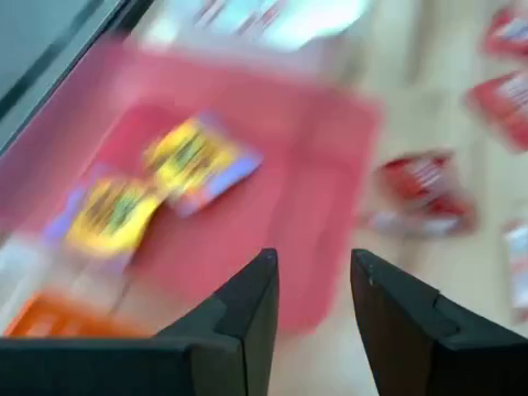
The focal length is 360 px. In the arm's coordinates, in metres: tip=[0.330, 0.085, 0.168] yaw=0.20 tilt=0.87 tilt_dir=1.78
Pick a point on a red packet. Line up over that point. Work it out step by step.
Red packet: at (514, 102)
Where the gripper would land: (299, 346)
Offset right in the image ~ 0.221 m
Offset up in the image ~ 0.228 m
Image right, in the arm's axes = (cos(yaw), sin(yaw)) = (cos(0.20), sin(0.20)) = (0.980, 0.199)
Image up, in the arm's axes = (-sin(yaw), cos(yaw)) = (-0.199, 0.980)
Move = offset right * image right + offset up * image up = 0.221 * (0.980, 0.199) + 0.228 * (-0.199, 0.980) = (0.171, 0.267) m
New position = tip + move = (0.330, 0.085) + (0.171, 0.267) = (0.501, 0.352) m
Length of the move = sqrt(0.171**2 + 0.267**2) = 0.317 m
Lined up before moving (within 0.02 m)? 0.317 >= 0.02, so no
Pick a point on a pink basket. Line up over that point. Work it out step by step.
Pink basket: at (132, 91)
Where the gripper would land: (299, 346)
Offset right in the image ~ -0.163 m
Offset up in the image ~ 0.233 m
Image right, in the arm's axes = (cos(yaw), sin(yaw)) = (cos(0.20), sin(0.20)) = (0.980, 0.199)
Image up, in the arm's axes = (-sin(yaw), cos(yaw)) = (-0.199, 0.980)
Move = offset right * image right + offset up * image up = -0.163 * (0.980, 0.199) + 0.233 * (-0.199, 0.980) = (-0.206, 0.196) m
New position = tip + move = (0.330, 0.085) + (-0.206, 0.196) = (0.124, 0.281) m
Length of the move = sqrt((-0.206)**2 + 0.196**2) = 0.284 m
Lined up before moving (within 0.02 m)? 0.284 >= 0.02, so no
